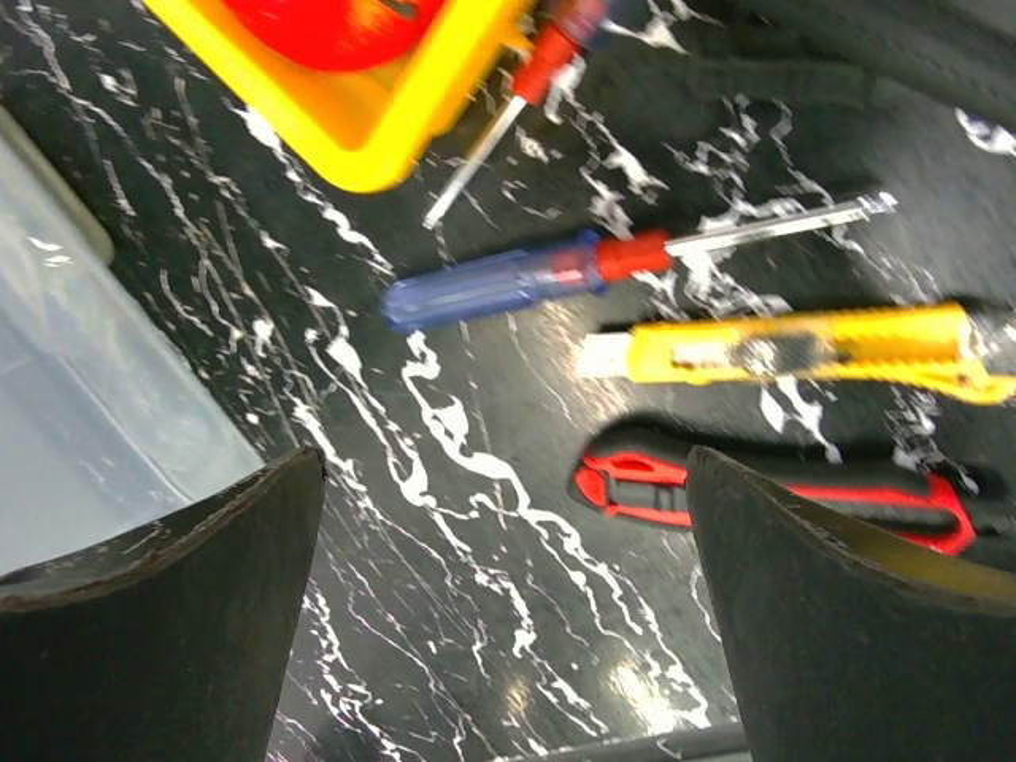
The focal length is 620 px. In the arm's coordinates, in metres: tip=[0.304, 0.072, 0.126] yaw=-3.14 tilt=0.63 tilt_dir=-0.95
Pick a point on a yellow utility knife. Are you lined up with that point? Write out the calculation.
Yellow utility knife: at (808, 350)
Where the gripper would land if lowered vertically: (616, 344)
Offset right in the picture ≈ 0.068 m
Offset up in the picture ≈ 0.007 m
Picture right, in the arm's axes = (cos(yaw), sin(yaw)) = (cos(-3.14), sin(-3.14)) = (-1.000, -0.002)
Picture up, in the arm's axes = (-sin(yaw), cos(yaw)) = (0.002, -1.000)
Move = offset right × picture right + offset up × picture up = 0.068 × (-1.000, -0.002) + 0.007 × (0.002, -1.000) = (-0.068, -0.007) m
Goal = tip + move = (0.304, 0.072) + (-0.068, -0.007) = (0.236, 0.065) m
Distance to move = √((-0.068)² + (-0.007)²) = 0.068 m
Lined up (within 0.02 m)? 0.068 ≥ 0.02, so no
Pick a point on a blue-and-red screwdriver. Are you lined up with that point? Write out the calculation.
Blue-and-red screwdriver: at (508, 280)
Where the gripper would land if lowered vertically: (616, 344)
Offset right in the picture ≈ -0.039 m
Offset up in the picture ≈ 0.025 m
Picture right, in the arm's axes = (cos(yaw), sin(yaw)) = (cos(-3.14), sin(-3.14)) = (-1.000, -0.002)
Picture up, in the arm's axes = (-sin(yaw), cos(yaw)) = (0.002, -1.000)
Move = offset right × picture right + offset up × picture up = -0.039 × (-1.000, -0.002) + 0.025 × (0.002, -1.000) = (0.039, -0.025) m
Goal = tip + move = (0.304, 0.072) + (0.039, -0.025) = (0.343, 0.047) m
Distance to move = √(0.039² + (-0.025)²) = 0.046 m
Lined up (within 0.02 m)? 0.046 ≥ 0.02, so no
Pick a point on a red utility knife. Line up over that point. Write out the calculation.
Red utility knife: at (908, 516)
Where the gripper would land if lowered vertically: (616, 344)
Offset right in the picture ≈ 0.110 m
Offset up in the picture ≈ -0.053 m
Picture right, in the arm's axes = (cos(yaw), sin(yaw)) = (cos(-3.14), sin(-3.14)) = (-1.000, -0.002)
Picture up, in the arm's axes = (-sin(yaw), cos(yaw)) = (0.002, -1.000)
Move = offset right × picture right + offset up × picture up = 0.110 × (-1.000, -0.002) + (-0.053) × (0.002, -1.000) = (-0.110, 0.053) m
Goal = tip + move = (0.304, 0.072) + (-0.110, 0.053) = (0.194, 0.125) m
Distance to move = √((-0.110)² + 0.053²) = 0.122 m
Lined up before the move (within 0.02 m)? 0.122 ≥ 0.02, so no
